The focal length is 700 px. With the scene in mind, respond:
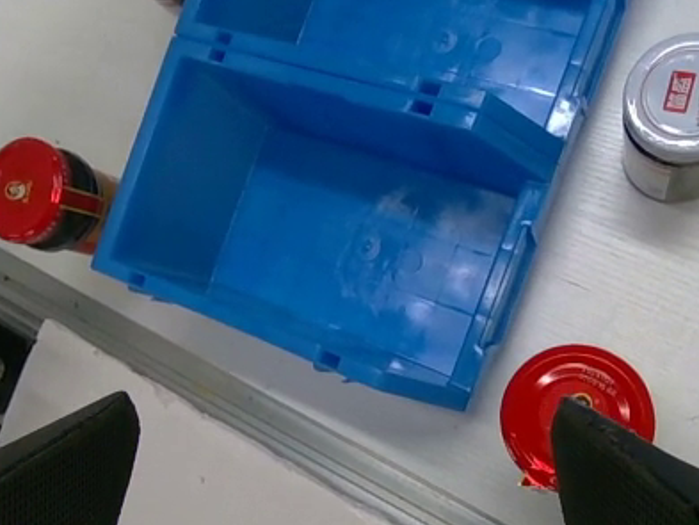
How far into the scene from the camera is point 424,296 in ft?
1.533

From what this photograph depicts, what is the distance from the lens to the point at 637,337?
41.5 centimetres

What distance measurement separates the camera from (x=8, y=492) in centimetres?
9.6

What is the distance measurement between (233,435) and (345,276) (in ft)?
0.465

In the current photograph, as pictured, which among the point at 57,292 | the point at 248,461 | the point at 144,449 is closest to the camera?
the point at 248,461

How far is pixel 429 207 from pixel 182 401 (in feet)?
0.768

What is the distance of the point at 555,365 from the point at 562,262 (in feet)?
0.498

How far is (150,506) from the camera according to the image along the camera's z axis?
1.695ft

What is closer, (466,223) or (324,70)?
(324,70)

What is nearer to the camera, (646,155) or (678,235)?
(646,155)

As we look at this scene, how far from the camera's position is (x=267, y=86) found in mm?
427

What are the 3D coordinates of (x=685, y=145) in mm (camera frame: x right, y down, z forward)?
(162, -56, 335)

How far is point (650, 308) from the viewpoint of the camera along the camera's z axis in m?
0.415

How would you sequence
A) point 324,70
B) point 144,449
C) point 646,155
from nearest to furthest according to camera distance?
point 646,155, point 324,70, point 144,449

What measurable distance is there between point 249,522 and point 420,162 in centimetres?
27.8

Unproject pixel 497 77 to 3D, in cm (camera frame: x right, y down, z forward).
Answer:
(9.9, -12.3, 47.5)

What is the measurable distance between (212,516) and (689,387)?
33.6cm

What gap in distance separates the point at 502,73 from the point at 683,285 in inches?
7.14

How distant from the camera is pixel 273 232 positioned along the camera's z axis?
0.519 metres

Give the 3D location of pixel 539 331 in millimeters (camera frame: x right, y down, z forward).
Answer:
(121, 44, 438)

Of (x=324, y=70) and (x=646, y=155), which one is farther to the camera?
(x=324, y=70)

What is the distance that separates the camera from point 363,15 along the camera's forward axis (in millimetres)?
520

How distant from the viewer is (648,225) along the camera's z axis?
42.4 centimetres
